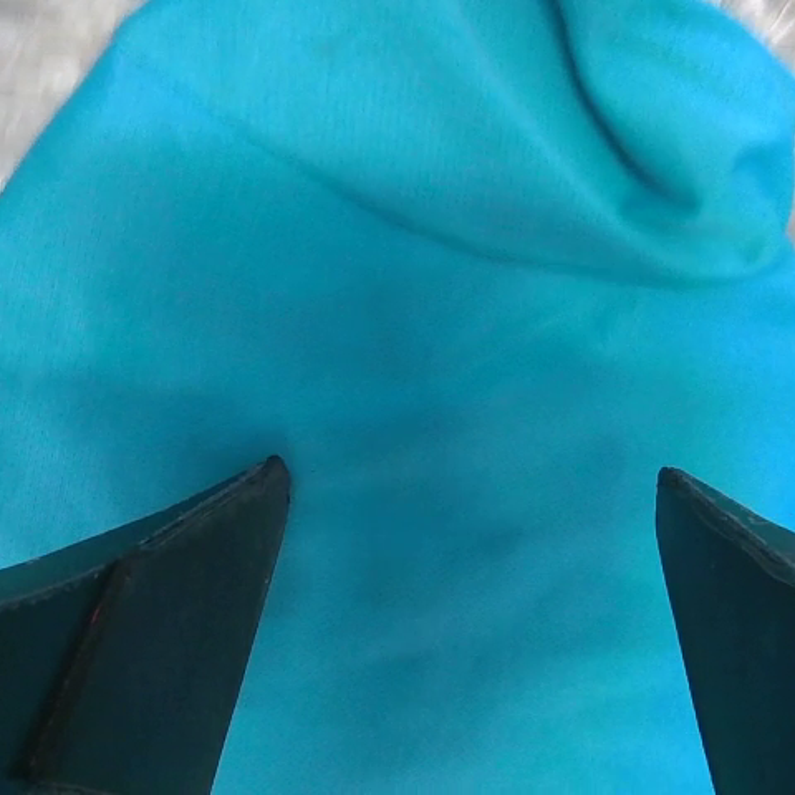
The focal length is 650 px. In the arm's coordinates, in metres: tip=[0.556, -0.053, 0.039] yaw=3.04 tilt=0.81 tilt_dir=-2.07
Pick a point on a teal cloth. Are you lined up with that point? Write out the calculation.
Teal cloth: pixel (454, 255)
Going straight down, the gripper lands at: (446, 461)
Gap right in the image ≈ 0.001 m
Gap up in the image ≈ 0.051 m
Image right, in the arm's axes = (cos(yaw), sin(yaw)) = (cos(3.04), sin(3.04)) = (-0.995, 0.101)
Image up, in the arm's axes = (-sin(yaw), cos(yaw)) = (-0.101, -0.995)
Move = gap right * image right + gap up * image up = 0.001 * (-0.995, 0.101) + 0.051 * (-0.101, -0.995) = (-0.006, -0.051) m
New position = tip + move = (0.556, -0.053) + (-0.006, -0.051) = (0.550, -0.104) m
Length of the move = sqrt((-0.006)^2 + (-0.051)^2) = 0.051 m
Lined up (within 0.02 m)? 0.051 >= 0.02, so no
